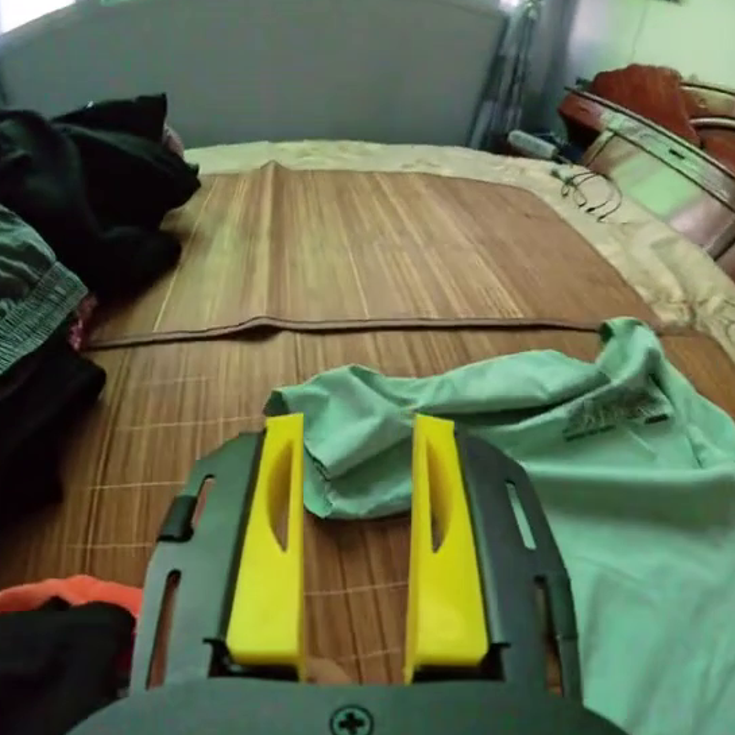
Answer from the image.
Query: Camera distance of pixel column 349, row 548?
Result: 32.4 centimetres.
Query: Camera distance of pixel column 246, row 266?
Result: 60.7 centimetres.
Query: Camera distance of pixel column 498, row 139?
Result: 186.0 centimetres.
Query: Camera distance of pixel column 217, row 142?
Result: 168.7 centimetres.
Query: Camera distance of pixel column 444, row 731?
Result: 3.7 centimetres.
